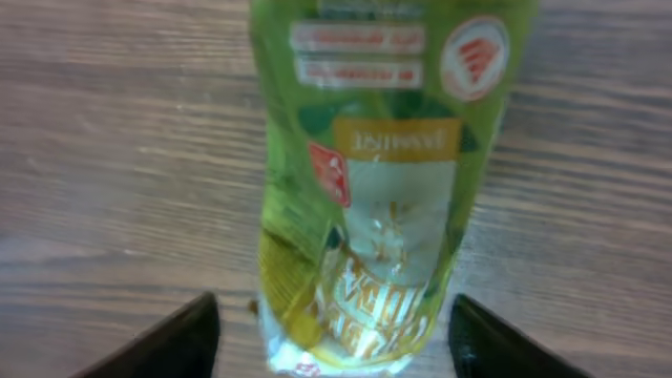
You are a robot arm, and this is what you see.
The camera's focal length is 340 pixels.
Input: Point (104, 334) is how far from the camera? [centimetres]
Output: 20.4 cm
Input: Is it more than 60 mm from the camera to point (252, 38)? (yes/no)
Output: yes
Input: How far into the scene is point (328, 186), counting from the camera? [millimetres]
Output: 80 mm
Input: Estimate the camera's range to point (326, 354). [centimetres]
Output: 9.3 cm
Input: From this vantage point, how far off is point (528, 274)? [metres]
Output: 0.123 m
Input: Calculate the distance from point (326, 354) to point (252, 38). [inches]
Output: 3.7 in
